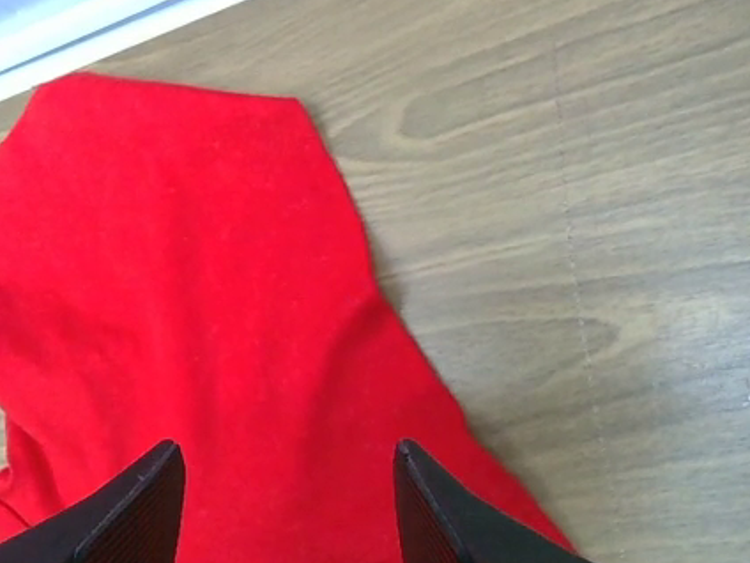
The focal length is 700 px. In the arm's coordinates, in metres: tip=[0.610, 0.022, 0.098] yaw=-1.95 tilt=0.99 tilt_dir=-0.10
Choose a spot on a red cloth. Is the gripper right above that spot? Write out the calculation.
Red cloth: at (160, 275)
Spot straight below the gripper: (388, 438)
Offset right in the picture ≈ -0.082 m
Offset up in the picture ≈ 0.058 m
Picture right, in the arm's axes = (cos(yaw), sin(yaw)) = (cos(-1.95), sin(-1.95)) = (-0.370, -0.929)
Picture up, in the arm's axes = (-sin(yaw), cos(yaw)) = (0.929, -0.370)
Move = offset right × picture right + offset up × picture up = -0.082 × (-0.370, -0.929) + 0.058 × (0.929, -0.370) = (0.084, 0.055) m
Goal = tip + move = (0.610, 0.022) + (0.084, 0.055) = (0.694, 0.077) m
Distance to move = √(0.084² + 0.055²) = 0.100 m
Lined up (within 0.02 m)? 0.100 ≥ 0.02, so no
